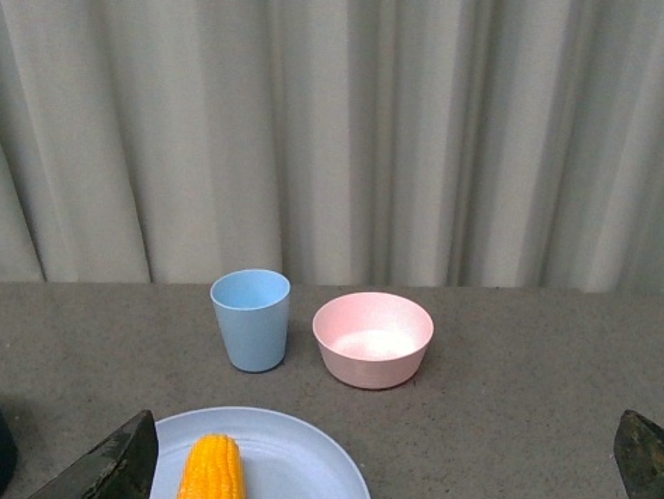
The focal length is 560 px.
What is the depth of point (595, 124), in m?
0.636
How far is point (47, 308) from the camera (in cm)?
68.1
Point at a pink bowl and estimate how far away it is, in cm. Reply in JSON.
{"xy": [374, 335], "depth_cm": 61.3}
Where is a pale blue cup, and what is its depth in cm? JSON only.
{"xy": [249, 288], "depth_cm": 58.6}
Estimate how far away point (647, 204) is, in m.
0.665
